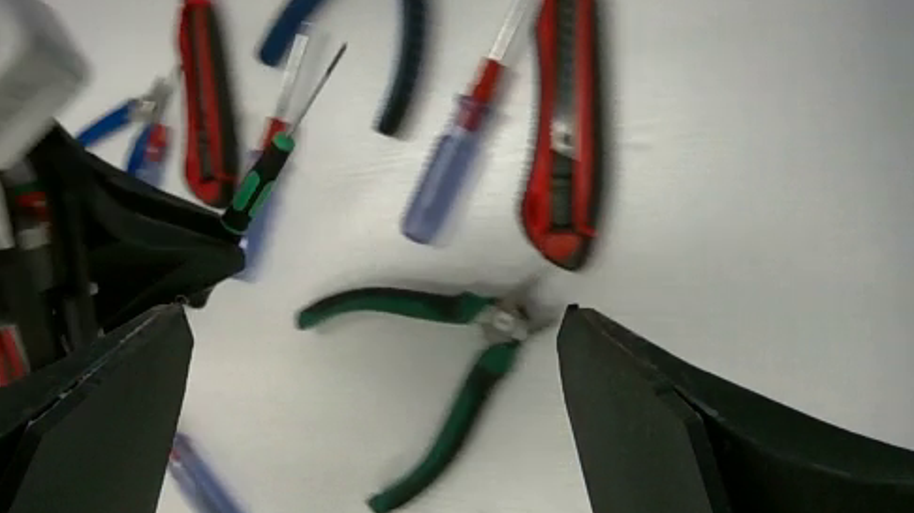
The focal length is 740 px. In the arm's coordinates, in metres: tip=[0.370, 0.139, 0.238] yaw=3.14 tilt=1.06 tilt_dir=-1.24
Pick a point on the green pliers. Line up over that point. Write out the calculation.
Green pliers: at (508, 320)
Where the gripper would land: (633, 310)
Gap right in the image ~ -0.058 m
Gap up in the image ~ -0.005 m
Image right, in the arm's axes = (cos(yaw), sin(yaw)) = (cos(3.14), sin(3.14)) = (-1.000, 0.002)
Image up, in the arm's axes = (-sin(yaw), cos(yaw)) = (-0.002, -1.000)
Move = gap right * image right + gap up * image up = -0.058 * (-1.000, 0.002) + (-0.005) * (-0.002, -1.000) = (0.058, 0.005) m
Target = tip + move = (0.370, 0.139) + (0.058, 0.005) = (0.428, 0.144) m
Length of the move = sqrt(0.058**2 + 0.005**2) = 0.058 m
Already lined up (within 0.02 m)? 0.058 >= 0.02, so no
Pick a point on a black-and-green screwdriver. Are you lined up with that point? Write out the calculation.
Black-and-green screwdriver: at (277, 155)
Where the gripper would land: (633, 310)
Gap right in the image ~ -0.200 m
Gap up in the image ~ 0.094 m
Image right, in the arm's axes = (cos(yaw), sin(yaw)) = (cos(3.14), sin(3.14)) = (-1.000, 0.002)
Image up, in the arm's axes = (-sin(yaw), cos(yaw)) = (-0.002, -1.000)
Move = gap right * image right + gap up * image up = -0.200 * (-1.000, 0.002) + 0.094 * (-0.002, -1.000) = (0.200, -0.094) m
Target = tip + move = (0.370, 0.139) + (0.200, -0.094) = (0.570, 0.045) m
Length of the move = sqrt(0.200**2 + (-0.094)**2) = 0.221 m
Lined up (within 0.02 m)? 0.221 >= 0.02, so no
